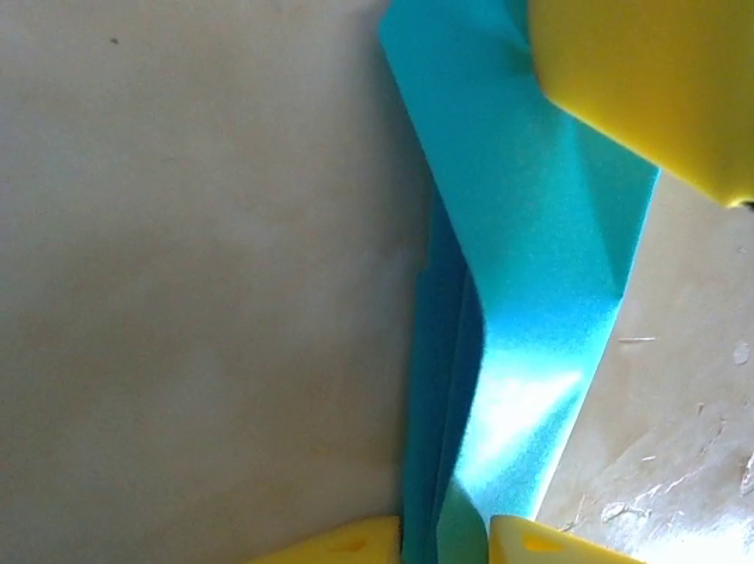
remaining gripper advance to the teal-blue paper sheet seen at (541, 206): 2 cm
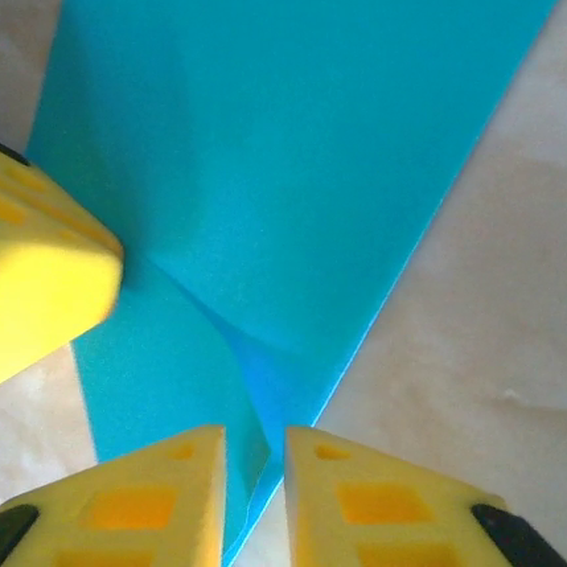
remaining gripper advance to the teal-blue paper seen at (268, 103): 3 cm
